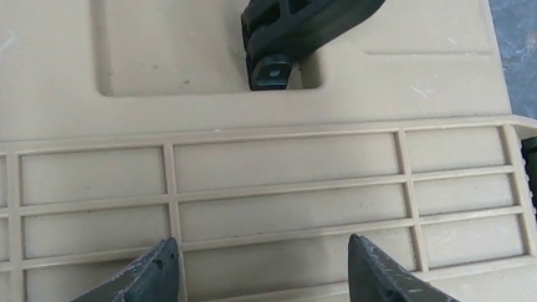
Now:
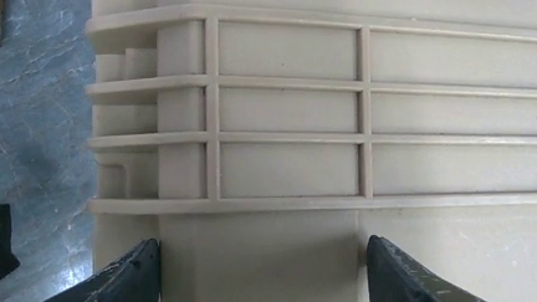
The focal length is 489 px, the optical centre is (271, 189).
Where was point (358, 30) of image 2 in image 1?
[161, 147]
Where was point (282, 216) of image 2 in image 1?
out of view
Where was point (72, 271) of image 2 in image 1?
out of view
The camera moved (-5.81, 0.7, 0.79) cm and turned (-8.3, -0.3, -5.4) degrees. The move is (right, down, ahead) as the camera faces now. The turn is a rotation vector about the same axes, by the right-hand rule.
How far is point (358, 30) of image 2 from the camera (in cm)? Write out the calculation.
Match in image 1: (161, 147)
Lens distortion: small
Corrected for the turn = (161, 147) rotated by (8.3, 0.3, 5.4) degrees = (169, 64)
Parallax in x = 169 - 358 = -189 px
Pixels from centre = 169 - 271 = -102 px
Depth = (focal length × move right - pixels from centre × move ahead) / parallax = (489 × (-5.81) - (-102) × 0.79) / (-189) = (-2841.09 - (-80.58)) / (-189) = -2760.51 / (-189) = 14.6 cm
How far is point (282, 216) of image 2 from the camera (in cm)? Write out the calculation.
Match in image 1: out of view, so can't triangulate
Estimated depth ≈ 14.4 cm
